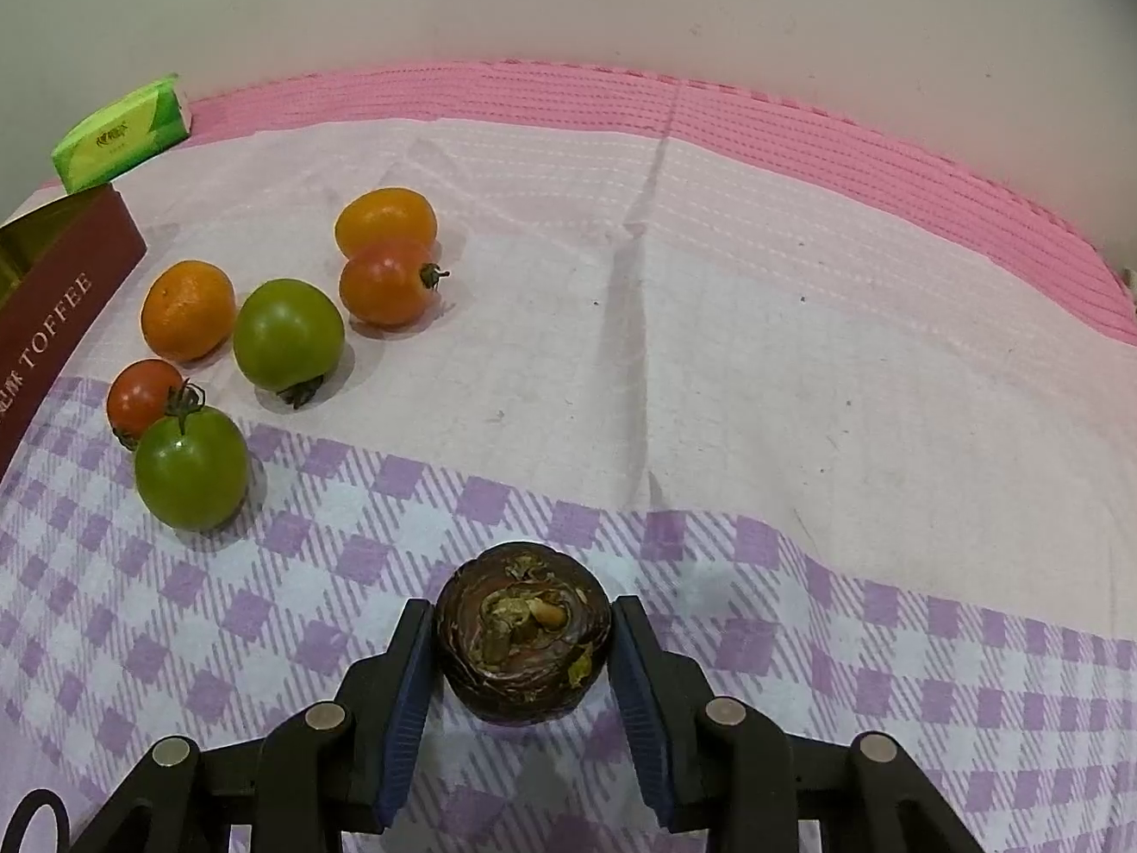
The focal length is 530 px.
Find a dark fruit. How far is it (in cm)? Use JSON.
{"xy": [520, 624], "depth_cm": 10.1}
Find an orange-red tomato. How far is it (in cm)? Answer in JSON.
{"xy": [390, 279], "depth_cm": 16.3}
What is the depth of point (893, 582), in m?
0.127
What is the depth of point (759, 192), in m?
0.231
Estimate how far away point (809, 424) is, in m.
0.155
